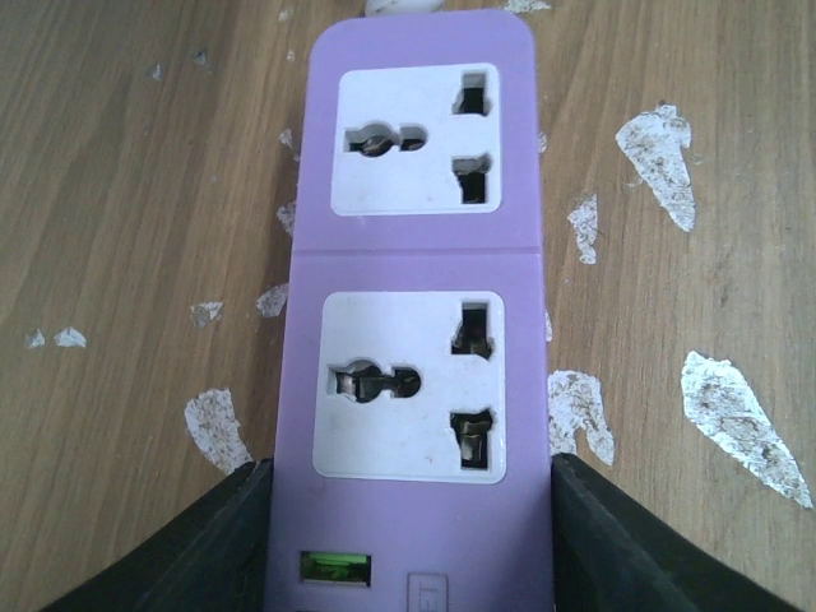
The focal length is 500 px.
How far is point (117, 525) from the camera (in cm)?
12.1
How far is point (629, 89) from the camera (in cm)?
13.1
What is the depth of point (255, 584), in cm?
8.3
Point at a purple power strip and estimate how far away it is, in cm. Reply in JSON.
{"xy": [451, 547], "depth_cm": 8.0}
